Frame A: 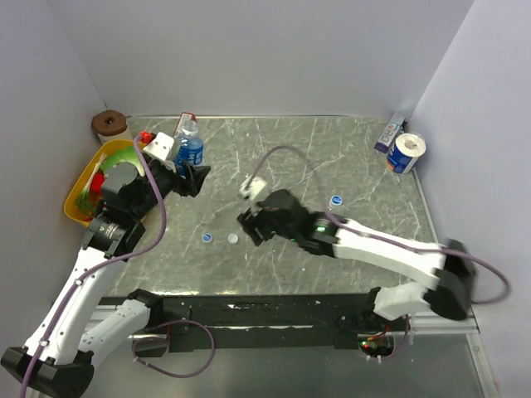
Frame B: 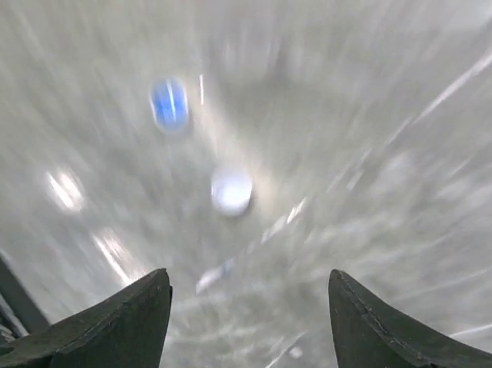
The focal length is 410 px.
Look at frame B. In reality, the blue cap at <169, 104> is 2.6 centimeters wide.
